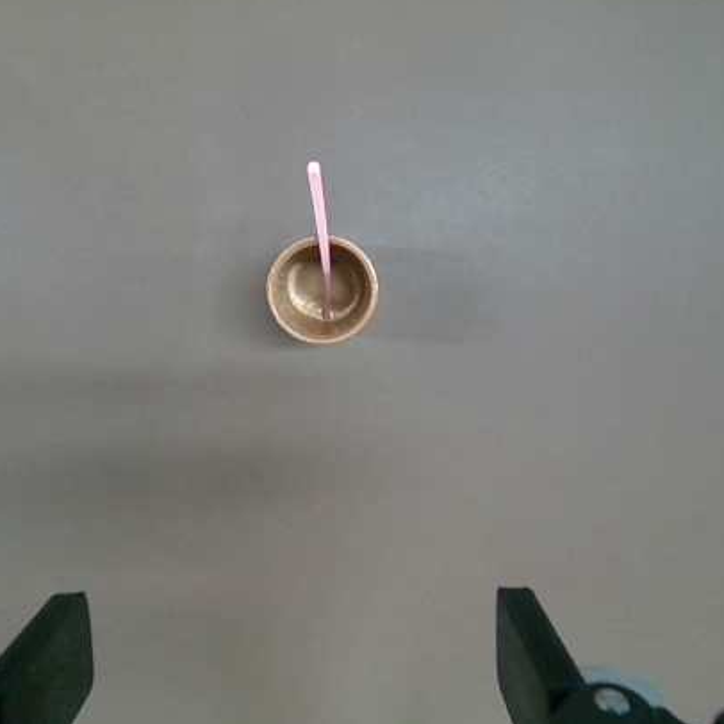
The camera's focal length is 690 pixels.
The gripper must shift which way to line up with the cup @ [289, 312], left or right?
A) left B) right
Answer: A)
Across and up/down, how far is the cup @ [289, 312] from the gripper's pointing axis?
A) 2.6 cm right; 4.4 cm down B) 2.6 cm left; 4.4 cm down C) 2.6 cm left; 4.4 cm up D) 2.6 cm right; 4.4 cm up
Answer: C)
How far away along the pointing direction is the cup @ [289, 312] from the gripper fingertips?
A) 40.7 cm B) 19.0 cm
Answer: A)
